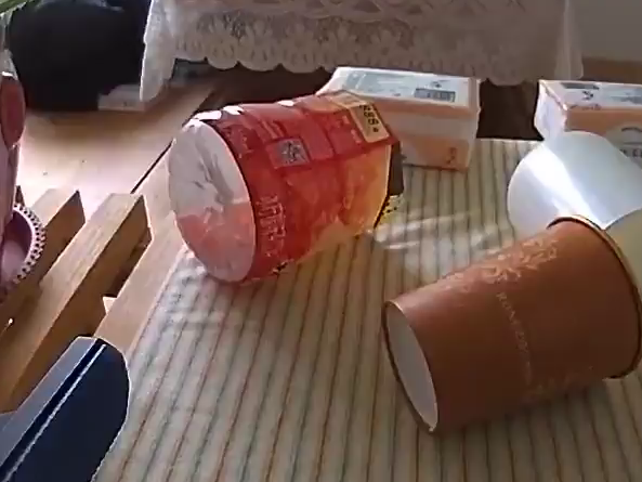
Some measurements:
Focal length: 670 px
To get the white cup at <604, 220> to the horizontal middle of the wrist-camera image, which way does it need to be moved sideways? left
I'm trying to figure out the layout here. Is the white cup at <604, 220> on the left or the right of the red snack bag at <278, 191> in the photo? right
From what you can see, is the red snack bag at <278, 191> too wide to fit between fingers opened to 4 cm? yes
